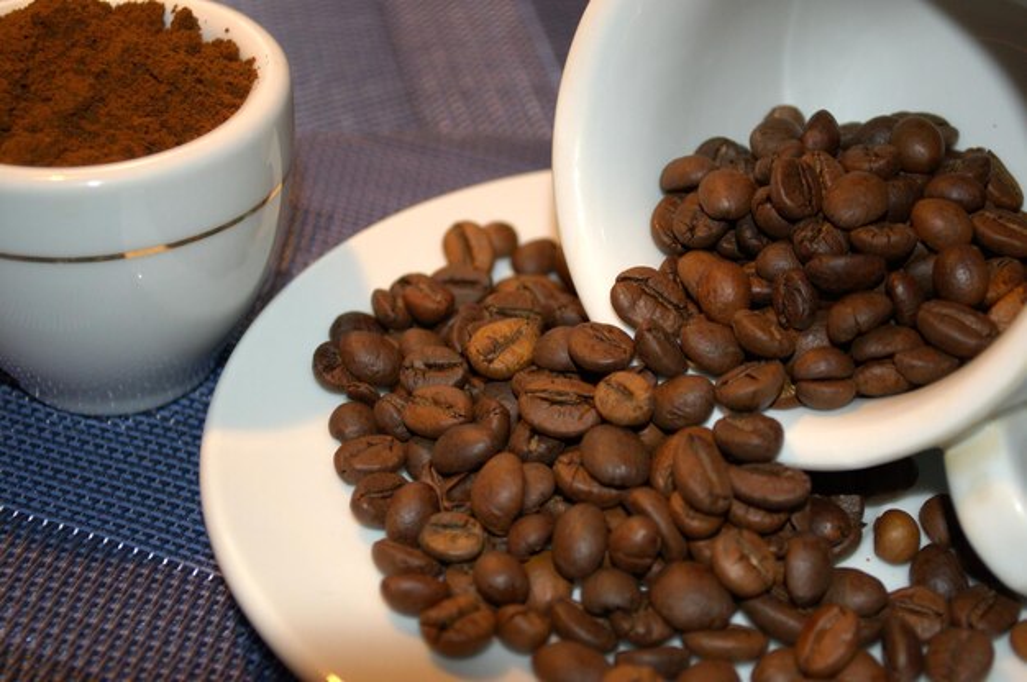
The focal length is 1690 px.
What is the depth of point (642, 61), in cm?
25.0
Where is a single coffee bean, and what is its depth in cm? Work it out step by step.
Pixel: (499, 492)
Opposite edges: (492, 533), (506, 453)
Span in pixels = √((506 - 492)² + (533 - 453)²) = 81 px
Physical span ≈ 1.1 cm
Depth = focal length × physical span / span in pixels = 1690 × 1.1 / 81 = 23.0 cm
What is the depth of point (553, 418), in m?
0.230
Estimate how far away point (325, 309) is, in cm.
26.1
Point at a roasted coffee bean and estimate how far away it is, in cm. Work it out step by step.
Pixel: (727, 643)
Opposite edges: (681, 640), (768, 643)
Span in pixels = √((768 - 681)² + (643 - 640)²) = 87 px
Physical span ≈ 1.1 cm
Depth = focal length × physical span / span in pixels = 1690 × 1.1 / 87 = 21.4 cm
